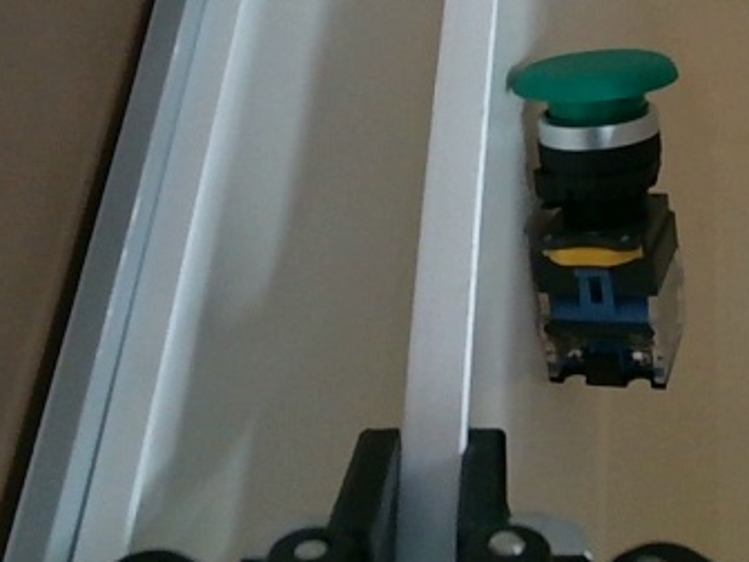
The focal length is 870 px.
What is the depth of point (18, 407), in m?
0.171
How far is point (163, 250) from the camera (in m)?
0.180
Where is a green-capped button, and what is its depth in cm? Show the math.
Pixel: (600, 88)
Endpoints: (521, 96), (676, 78)
Size in the image = sqrt((676 - 521)^2 + (96 - 78)^2) = 156 px
Physical size: about 3.4 cm
Depth = focal length * physical size / size in the image = 870 * 3.4 / 156 = 19.0 cm
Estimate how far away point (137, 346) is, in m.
0.172
